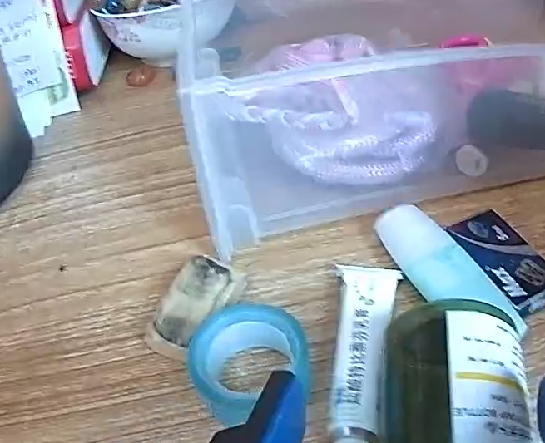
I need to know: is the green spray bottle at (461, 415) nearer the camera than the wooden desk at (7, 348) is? Yep.
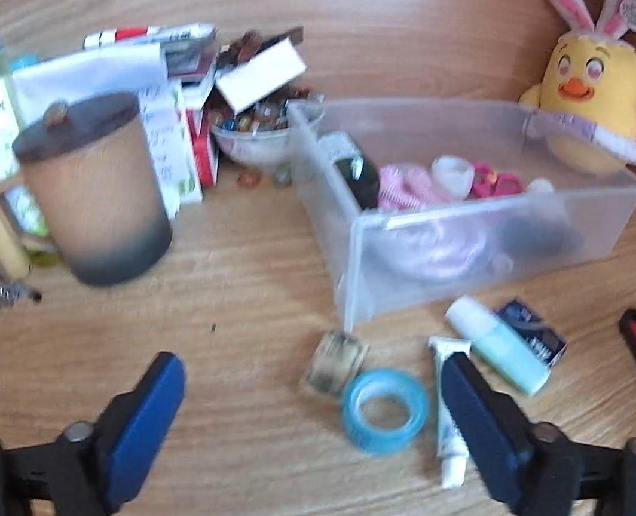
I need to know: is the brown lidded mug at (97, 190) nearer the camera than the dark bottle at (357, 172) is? Yep.
